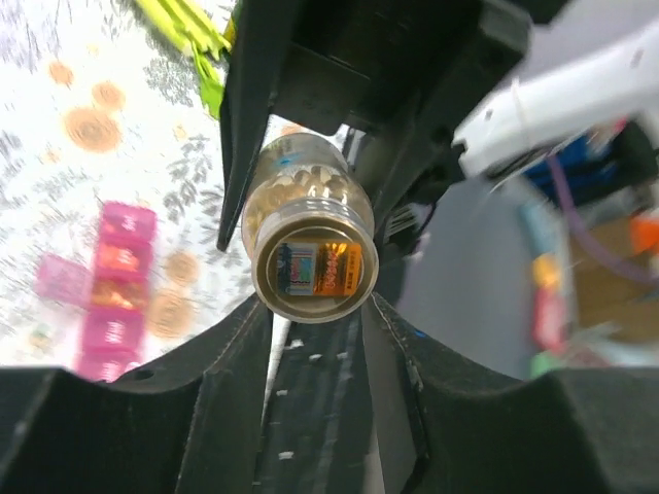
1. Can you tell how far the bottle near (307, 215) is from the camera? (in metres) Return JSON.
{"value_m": 0.117}
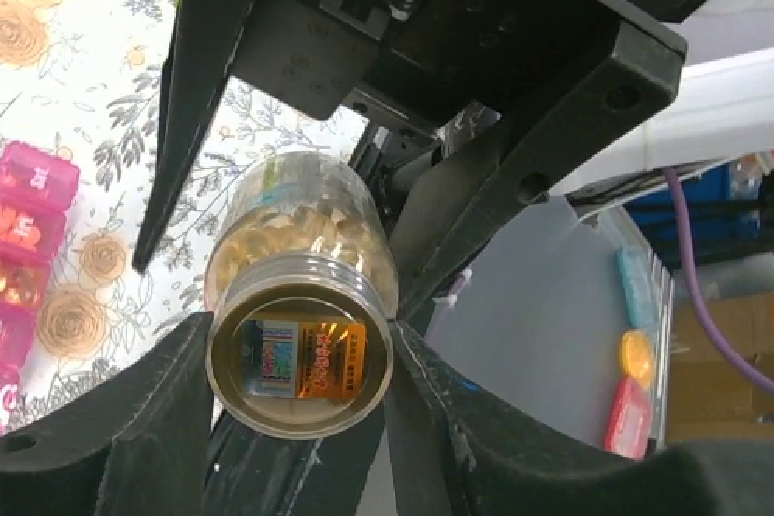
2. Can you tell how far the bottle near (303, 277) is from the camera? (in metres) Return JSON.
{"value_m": 0.122}
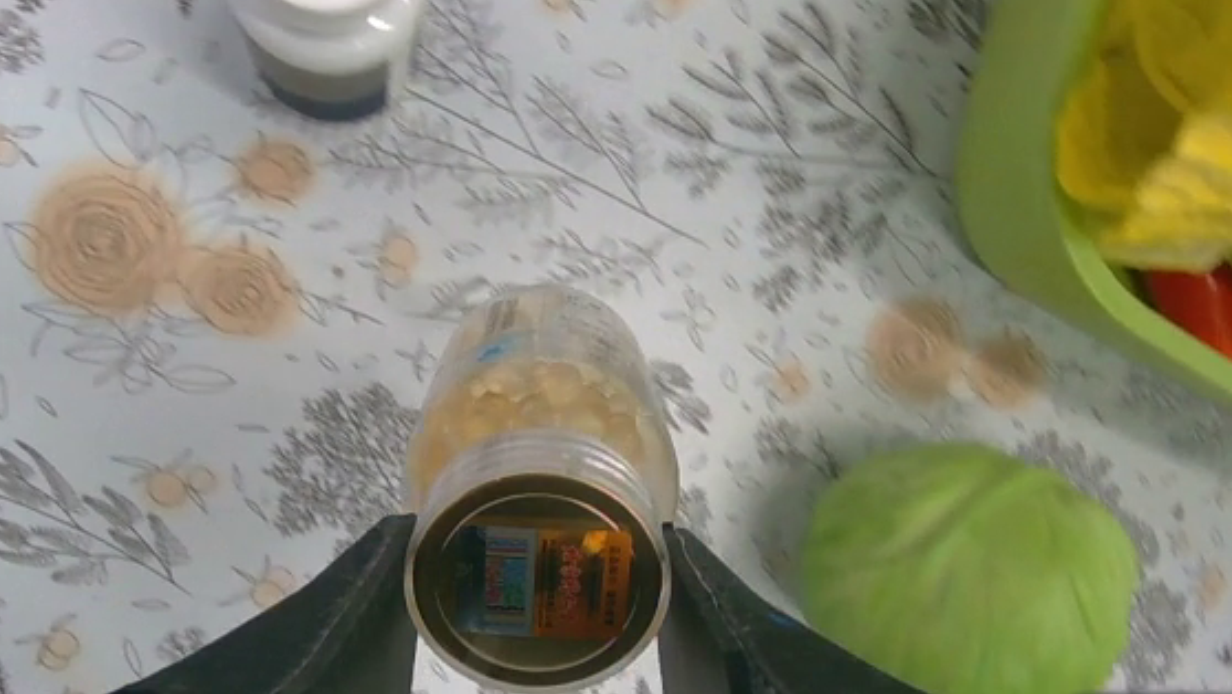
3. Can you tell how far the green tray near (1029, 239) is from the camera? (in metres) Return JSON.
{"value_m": 0.261}
